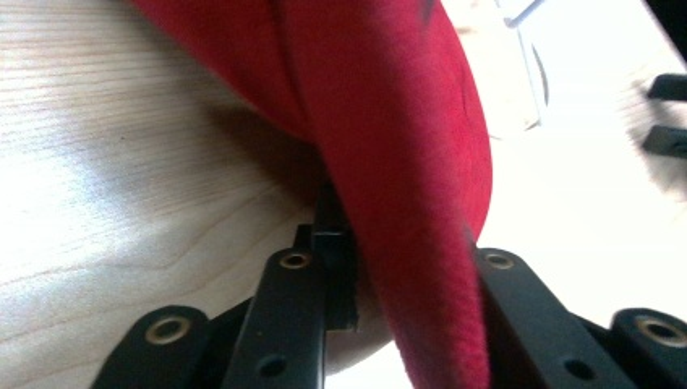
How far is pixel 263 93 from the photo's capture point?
0.101 metres

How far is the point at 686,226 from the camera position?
283 mm

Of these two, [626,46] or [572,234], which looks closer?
[572,234]

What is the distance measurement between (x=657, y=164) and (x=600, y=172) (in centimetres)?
9.6

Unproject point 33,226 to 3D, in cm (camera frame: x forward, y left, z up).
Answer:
(9.8, 8.7, -0.9)

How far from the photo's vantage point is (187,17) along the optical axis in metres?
0.098

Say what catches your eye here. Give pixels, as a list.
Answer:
- red brim (405, 162)

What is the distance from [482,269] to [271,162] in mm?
91

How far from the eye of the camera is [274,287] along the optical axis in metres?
0.068

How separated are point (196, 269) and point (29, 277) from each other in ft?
0.139

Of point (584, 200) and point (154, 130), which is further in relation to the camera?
point (584, 200)

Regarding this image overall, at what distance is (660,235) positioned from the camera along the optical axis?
0.261 m

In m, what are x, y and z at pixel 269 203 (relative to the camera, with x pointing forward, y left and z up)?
(0.133, 0.027, -0.004)

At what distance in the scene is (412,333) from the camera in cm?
7.0

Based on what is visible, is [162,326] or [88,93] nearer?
[162,326]

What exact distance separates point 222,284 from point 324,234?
0.175 feet

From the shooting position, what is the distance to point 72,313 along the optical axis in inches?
3.80

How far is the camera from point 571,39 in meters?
0.300
